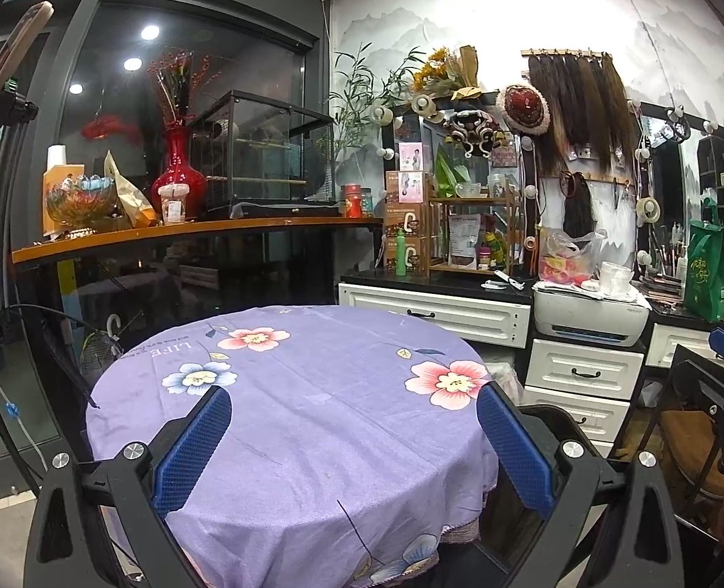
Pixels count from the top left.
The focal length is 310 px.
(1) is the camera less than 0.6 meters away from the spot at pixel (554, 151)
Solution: Nope.
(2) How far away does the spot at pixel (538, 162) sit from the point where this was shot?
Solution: Around 1.05 meters.
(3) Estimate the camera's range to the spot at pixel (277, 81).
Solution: Around 1.50 meters.
